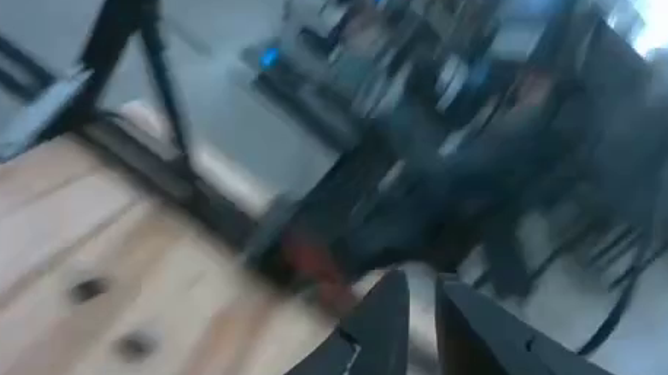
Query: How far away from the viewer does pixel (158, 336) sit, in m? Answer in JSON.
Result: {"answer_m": 0.572}
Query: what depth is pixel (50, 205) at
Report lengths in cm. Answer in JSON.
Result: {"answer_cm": 61.5}
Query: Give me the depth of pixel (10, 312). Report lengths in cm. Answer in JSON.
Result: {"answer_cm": 49.9}
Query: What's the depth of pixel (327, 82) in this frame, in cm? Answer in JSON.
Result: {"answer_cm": 125.0}
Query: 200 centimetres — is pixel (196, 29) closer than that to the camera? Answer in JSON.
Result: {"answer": false}
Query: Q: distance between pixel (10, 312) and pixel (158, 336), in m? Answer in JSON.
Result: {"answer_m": 0.147}
